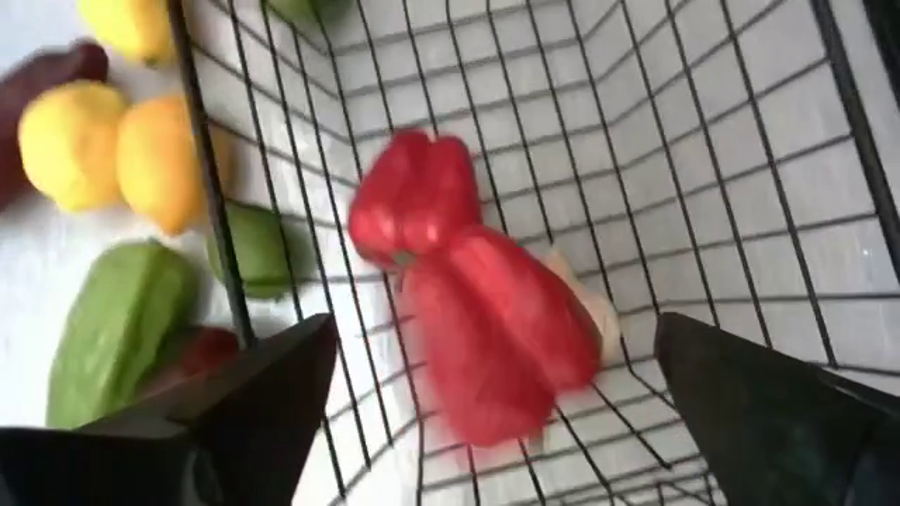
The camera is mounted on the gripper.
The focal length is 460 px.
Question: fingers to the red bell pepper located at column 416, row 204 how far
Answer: 8.9 cm

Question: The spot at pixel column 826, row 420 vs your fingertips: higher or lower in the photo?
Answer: lower

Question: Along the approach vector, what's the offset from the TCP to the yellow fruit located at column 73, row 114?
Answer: 14.1 cm

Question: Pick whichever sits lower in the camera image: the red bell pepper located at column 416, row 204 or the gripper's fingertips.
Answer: the gripper's fingertips

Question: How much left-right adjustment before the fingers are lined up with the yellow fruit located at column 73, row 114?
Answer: 20.3 cm to the left

